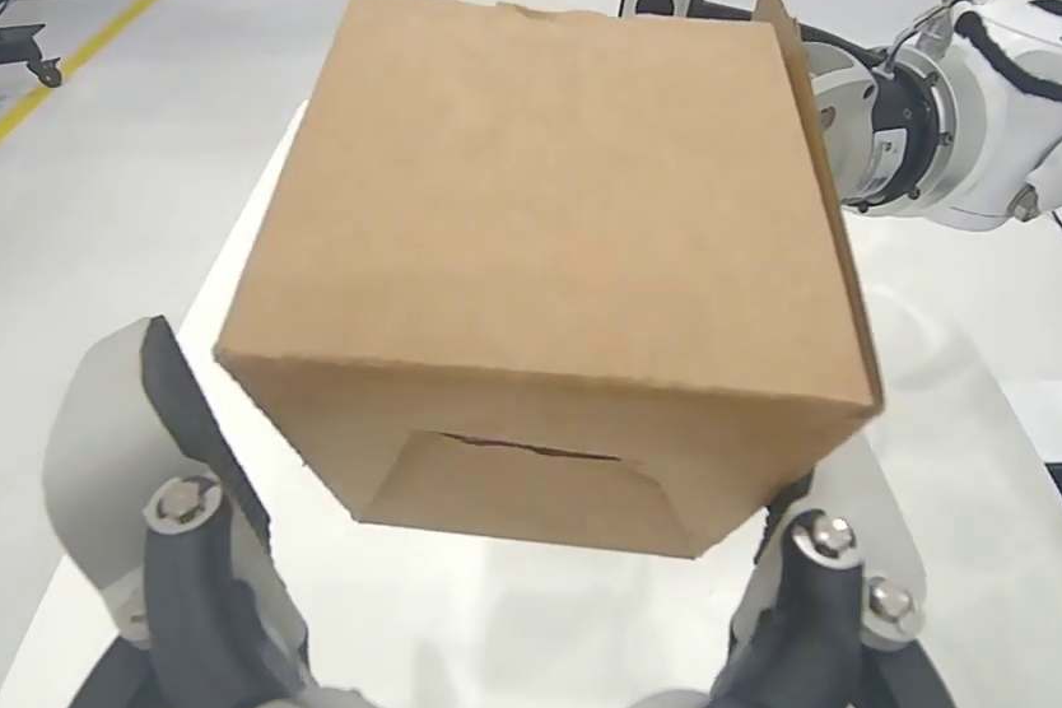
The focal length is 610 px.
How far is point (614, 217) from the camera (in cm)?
8.4
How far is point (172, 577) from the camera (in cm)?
7.0
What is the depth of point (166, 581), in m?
0.070
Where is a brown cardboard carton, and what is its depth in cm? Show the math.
Position in the image: (549, 288)
Edges: (261, 230), (854, 280)
Size in pixels = sqrt((854 - 261)^2 + (280 - 230)^2) = 595 px
Real size: about 7.9 cm
Distance = focal length * real size / size in pixels = 610 * 7.9 / 595 = 8.1 cm
